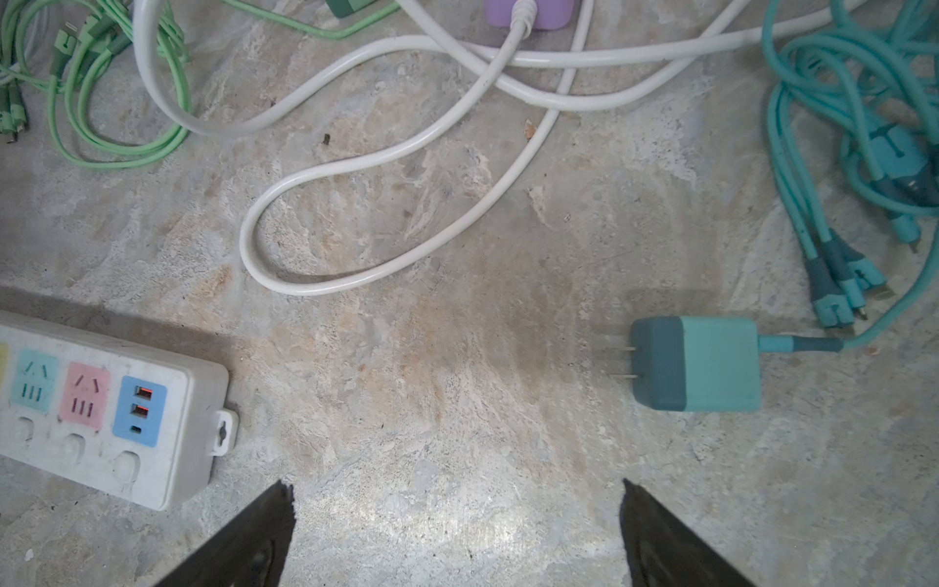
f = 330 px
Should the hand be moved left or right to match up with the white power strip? In this image, the white power strip sits on the gripper's left.
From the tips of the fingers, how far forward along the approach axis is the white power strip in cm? The along-axis distance from the fingertips to the white power strip works out to 9.3 centimeters.
